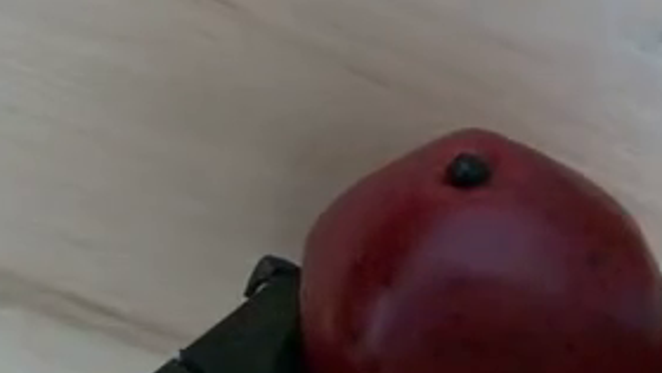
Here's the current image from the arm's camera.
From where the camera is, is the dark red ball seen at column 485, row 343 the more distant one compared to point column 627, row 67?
No
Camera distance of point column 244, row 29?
The camera is separated from point column 244, row 29 by 10.9 cm.
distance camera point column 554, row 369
The range from the camera to point column 554, row 369 is 7.6 cm.
